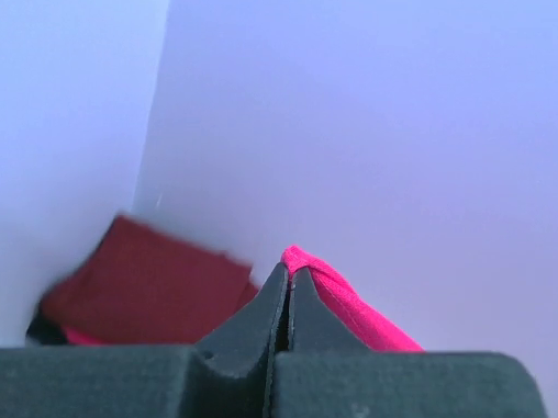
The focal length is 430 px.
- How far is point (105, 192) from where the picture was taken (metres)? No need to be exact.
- 0.59 metres
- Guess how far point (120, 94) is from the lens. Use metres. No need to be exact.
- 0.51 metres
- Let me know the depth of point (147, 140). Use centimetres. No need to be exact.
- 64 centimetres
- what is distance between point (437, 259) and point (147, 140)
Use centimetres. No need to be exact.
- 45 centimetres
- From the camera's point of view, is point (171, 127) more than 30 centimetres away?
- Yes
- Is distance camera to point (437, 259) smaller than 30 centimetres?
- No
